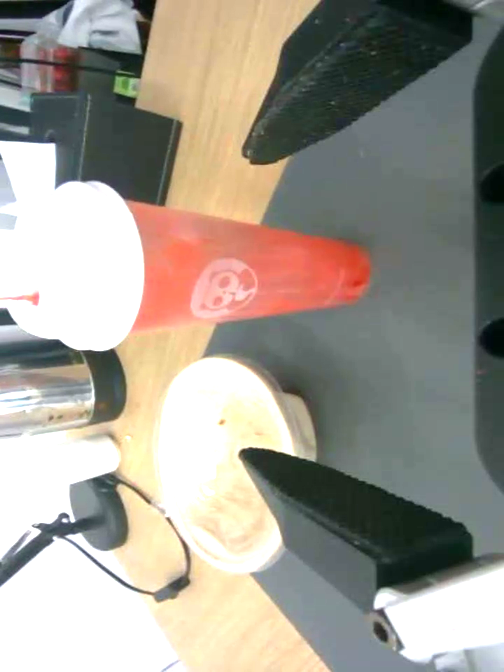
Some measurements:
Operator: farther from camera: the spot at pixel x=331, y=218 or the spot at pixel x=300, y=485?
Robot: The spot at pixel x=331, y=218.
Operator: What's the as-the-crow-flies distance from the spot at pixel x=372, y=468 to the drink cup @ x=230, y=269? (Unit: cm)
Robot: 21.0cm.
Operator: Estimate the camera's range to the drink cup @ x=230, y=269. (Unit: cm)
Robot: 19.5cm.
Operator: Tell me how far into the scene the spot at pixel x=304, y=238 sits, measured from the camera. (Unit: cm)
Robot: 24.9cm.
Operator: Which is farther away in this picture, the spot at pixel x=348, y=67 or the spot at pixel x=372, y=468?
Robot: The spot at pixel x=372, y=468.
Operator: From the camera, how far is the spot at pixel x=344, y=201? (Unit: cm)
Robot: 29.4cm.
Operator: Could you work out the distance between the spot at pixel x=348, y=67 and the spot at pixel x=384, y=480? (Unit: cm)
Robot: 29.8cm.
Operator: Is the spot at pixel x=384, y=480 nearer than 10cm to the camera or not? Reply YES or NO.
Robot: NO.
